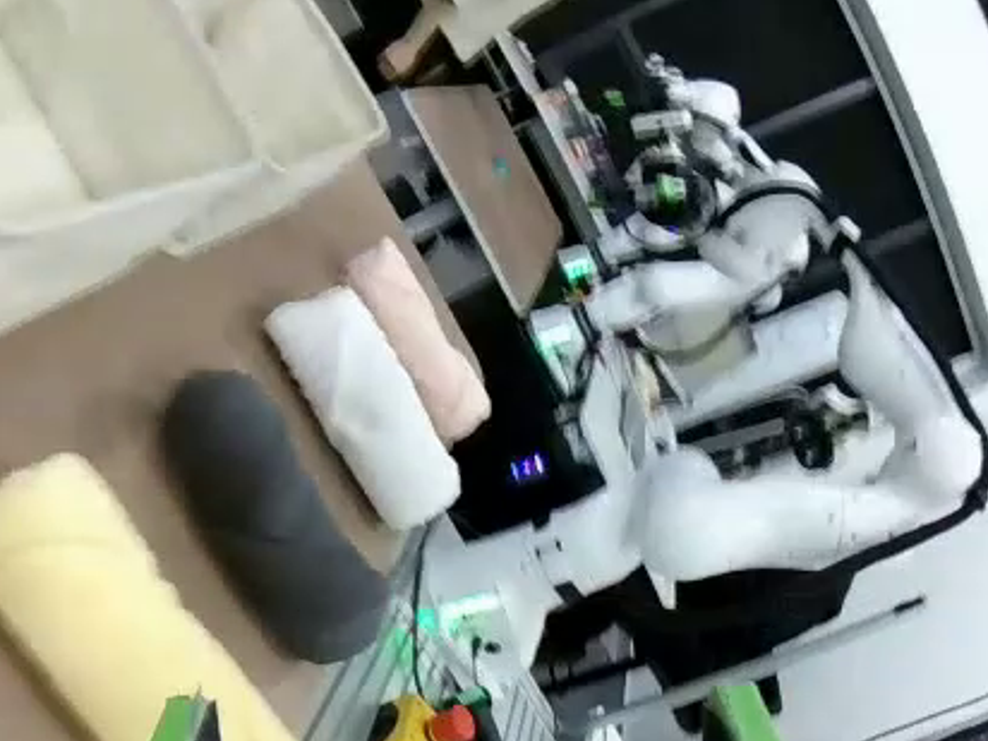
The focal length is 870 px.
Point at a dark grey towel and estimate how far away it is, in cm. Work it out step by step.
Position in the image: (264, 509)
Edges: (183, 382), (354, 656)
Apparent size = sqrt((354 - 183)**2 + (656 - 382)**2) = 323 px
Physical size ~ 21.0 cm
Distance = focal length * physical size / apparent size = 870 * 21.0 / 323 = 56.6 cm
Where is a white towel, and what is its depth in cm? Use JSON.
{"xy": [363, 394], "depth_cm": 70.1}
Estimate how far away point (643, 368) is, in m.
2.934
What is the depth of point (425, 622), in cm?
106.3
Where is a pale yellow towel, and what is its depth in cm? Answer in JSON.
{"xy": [106, 627], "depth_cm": 37.4}
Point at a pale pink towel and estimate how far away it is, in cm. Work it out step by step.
Position in the image: (418, 322)
Edges: (368, 250), (476, 428)
Apparent size = sqrt((476 - 368)**2 + (428 - 250)**2) = 208 px
Physical size ~ 21.9 cm
Distance = focal length * physical size / apparent size = 870 * 21.9 / 208 = 91.6 cm
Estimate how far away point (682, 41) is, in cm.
363.2
